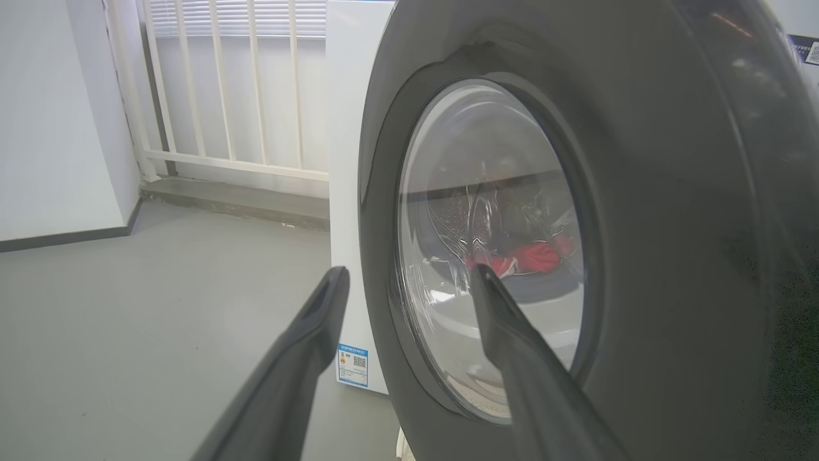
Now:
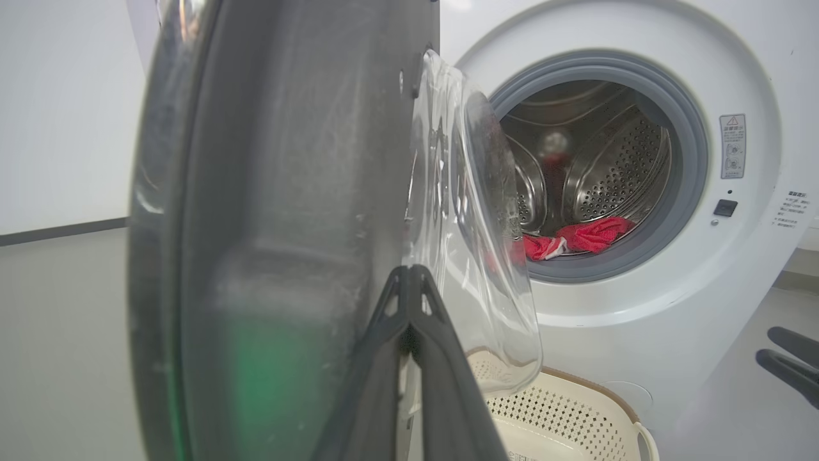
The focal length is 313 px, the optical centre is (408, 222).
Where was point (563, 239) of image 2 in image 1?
[515, 259]
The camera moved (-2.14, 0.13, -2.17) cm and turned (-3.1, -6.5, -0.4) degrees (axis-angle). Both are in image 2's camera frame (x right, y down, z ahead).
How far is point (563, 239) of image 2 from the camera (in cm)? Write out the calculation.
Match in image 1: (515, 259)
Lens distortion: small
Without the rotation = (515, 259) rotated by (3.1, 6.5, 0.4) degrees = (556, 244)
Parallax in x = 556 - 563 = -7 px, too small to triangulate
Depth ≈ 56.6 cm
